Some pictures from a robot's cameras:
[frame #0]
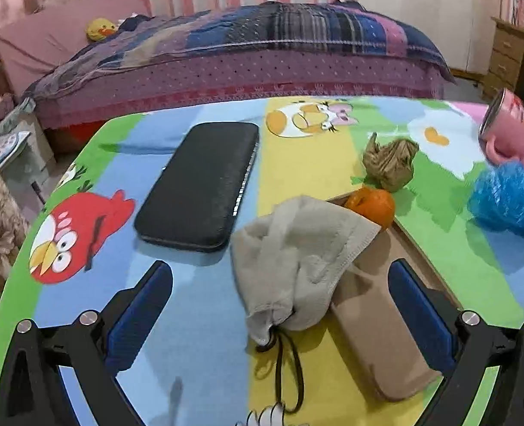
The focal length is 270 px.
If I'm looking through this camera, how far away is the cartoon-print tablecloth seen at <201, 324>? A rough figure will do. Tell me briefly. Depth: 6 inches.
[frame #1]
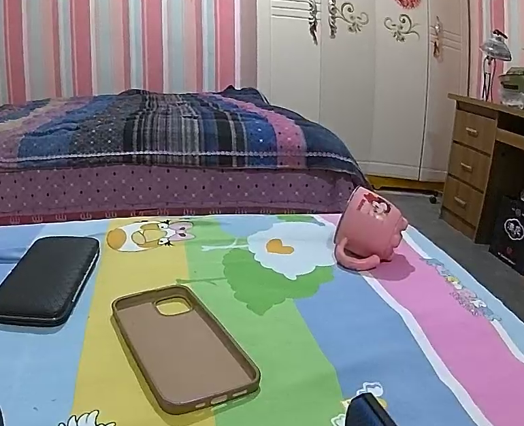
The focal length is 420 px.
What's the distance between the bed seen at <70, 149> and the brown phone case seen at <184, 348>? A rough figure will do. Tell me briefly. It comes to 39 inches.
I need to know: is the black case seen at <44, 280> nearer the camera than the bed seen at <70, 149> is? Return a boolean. True
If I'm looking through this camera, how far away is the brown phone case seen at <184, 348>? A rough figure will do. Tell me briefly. Maybe 12 inches.
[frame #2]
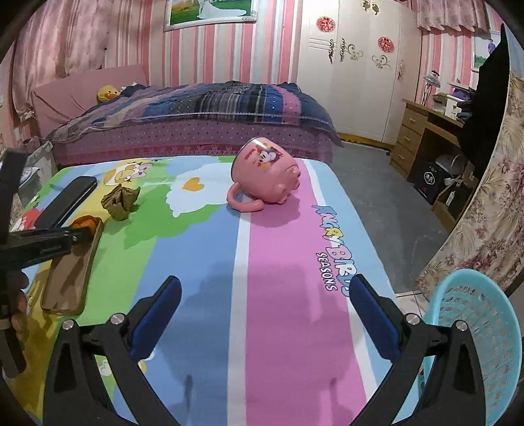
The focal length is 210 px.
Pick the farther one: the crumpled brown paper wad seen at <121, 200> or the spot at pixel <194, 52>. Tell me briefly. The spot at pixel <194, 52> is the more distant one.
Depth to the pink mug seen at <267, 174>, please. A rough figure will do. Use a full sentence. The camera is 10 inches from the pink mug seen at <267, 174>.
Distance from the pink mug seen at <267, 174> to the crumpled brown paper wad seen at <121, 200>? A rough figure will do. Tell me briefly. That's roughly 8 inches.
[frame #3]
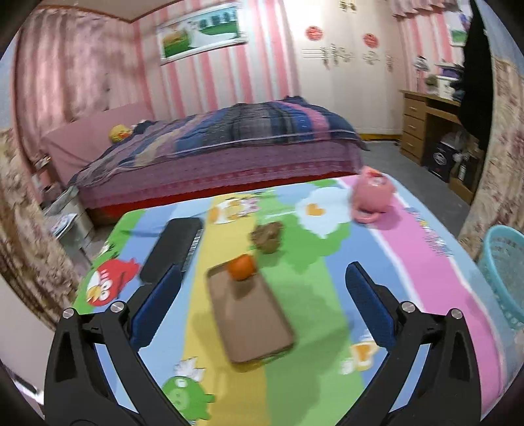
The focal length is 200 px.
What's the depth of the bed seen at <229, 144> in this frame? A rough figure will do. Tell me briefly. 40 inches.
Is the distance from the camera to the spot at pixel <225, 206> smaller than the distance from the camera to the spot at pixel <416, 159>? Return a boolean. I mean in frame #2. True
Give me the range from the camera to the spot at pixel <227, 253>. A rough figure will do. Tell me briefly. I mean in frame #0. About 7 inches from the camera.
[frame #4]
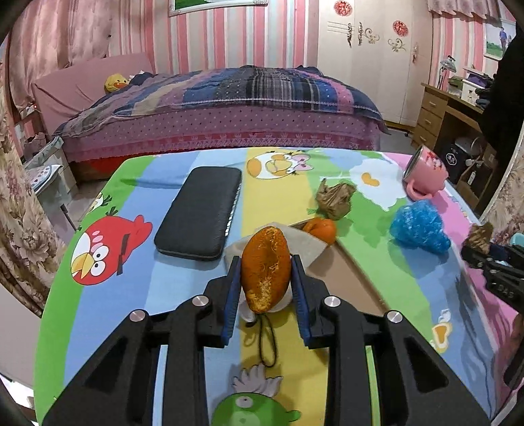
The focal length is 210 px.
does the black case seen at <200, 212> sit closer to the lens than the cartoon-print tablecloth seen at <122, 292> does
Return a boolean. False
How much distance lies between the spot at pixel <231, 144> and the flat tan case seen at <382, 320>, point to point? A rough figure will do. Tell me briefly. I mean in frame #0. It comes to 8 inches.
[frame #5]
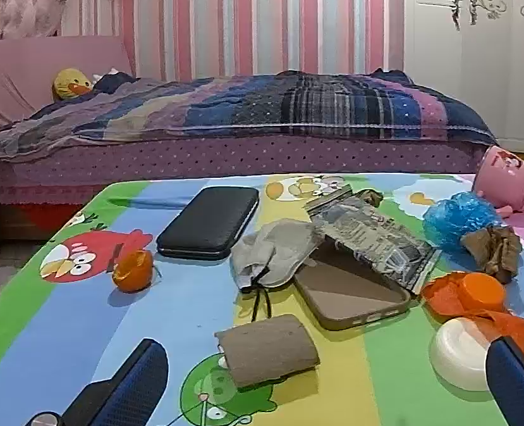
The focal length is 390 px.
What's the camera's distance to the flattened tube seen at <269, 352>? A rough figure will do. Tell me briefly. Its depth is about 9 inches.
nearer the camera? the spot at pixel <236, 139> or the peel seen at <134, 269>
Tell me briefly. I'd say the peel seen at <134, 269>.
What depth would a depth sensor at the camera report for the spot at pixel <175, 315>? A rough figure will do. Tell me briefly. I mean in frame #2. Maybe 6 inches.
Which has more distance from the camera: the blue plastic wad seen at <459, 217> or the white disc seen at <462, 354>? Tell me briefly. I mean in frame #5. The blue plastic wad.
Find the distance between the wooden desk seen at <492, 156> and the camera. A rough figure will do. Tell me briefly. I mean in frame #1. Looks like 77 inches.
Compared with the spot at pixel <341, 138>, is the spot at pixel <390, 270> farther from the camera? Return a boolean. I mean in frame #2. False
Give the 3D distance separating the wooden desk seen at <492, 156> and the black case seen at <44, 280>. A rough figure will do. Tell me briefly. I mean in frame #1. About 86 inches, straight-line.
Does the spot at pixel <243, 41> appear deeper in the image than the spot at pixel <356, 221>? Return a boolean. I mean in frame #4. True
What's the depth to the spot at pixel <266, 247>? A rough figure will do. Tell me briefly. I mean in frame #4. Close to 4 inches.
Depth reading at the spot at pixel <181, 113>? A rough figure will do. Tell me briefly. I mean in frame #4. 36 inches, roughly.
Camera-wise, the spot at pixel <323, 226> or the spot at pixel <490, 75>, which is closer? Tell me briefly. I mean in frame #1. The spot at pixel <323, 226> is in front.
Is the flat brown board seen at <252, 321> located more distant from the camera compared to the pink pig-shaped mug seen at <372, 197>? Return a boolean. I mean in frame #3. False
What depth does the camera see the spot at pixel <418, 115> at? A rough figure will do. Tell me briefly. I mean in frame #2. It's 51 inches away.
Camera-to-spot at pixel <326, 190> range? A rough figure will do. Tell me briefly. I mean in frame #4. It's roughly 10 inches from the lens.
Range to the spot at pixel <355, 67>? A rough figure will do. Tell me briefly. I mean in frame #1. Its depth is about 103 inches.
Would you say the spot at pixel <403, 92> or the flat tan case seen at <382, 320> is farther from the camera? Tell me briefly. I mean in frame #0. The spot at pixel <403, 92> is further.
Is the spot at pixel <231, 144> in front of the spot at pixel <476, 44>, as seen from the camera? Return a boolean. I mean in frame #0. True
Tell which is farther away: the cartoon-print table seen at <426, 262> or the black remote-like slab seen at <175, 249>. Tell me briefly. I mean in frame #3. The black remote-like slab is the more distant one.
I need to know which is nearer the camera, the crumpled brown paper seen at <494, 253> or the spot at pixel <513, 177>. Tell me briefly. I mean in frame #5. I'd say the crumpled brown paper seen at <494, 253>.
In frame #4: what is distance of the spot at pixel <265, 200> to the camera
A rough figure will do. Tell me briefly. Roughly 11 inches.
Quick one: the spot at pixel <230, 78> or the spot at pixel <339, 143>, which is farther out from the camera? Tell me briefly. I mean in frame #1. Farther: the spot at pixel <230, 78>
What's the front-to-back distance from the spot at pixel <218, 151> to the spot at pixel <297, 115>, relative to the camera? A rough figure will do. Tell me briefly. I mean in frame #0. Approximately 2 inches.
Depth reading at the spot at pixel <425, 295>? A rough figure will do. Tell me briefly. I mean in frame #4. Roughly 7 inches from the viewpoint.
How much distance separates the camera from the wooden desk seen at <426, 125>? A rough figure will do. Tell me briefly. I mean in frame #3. About 52 inches.
